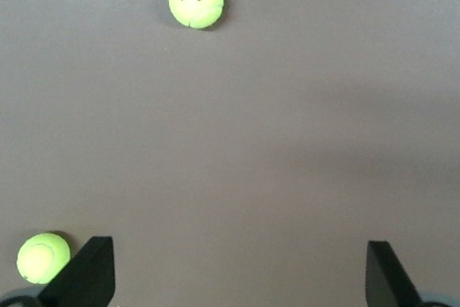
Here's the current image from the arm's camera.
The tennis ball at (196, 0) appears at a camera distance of 520 millimeters.
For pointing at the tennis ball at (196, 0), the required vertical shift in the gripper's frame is up.
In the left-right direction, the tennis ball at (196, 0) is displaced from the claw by 77 millimeters left.
